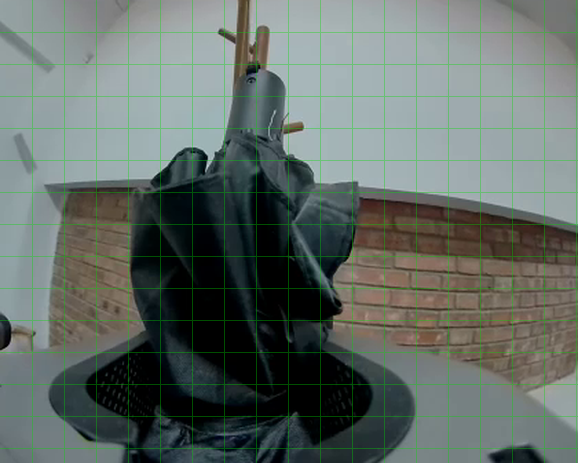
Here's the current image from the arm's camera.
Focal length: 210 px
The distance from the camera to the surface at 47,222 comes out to 63.0 centimeters.
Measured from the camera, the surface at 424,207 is 67.3 centimeters away.
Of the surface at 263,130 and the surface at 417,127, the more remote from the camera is the surface at 417,127.
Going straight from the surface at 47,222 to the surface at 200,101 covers 104.1 centimeters.
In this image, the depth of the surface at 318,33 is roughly 64.7 centimeters.
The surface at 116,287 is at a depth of 65.0 centimeters.
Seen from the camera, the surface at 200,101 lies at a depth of 60.7 centimeters.
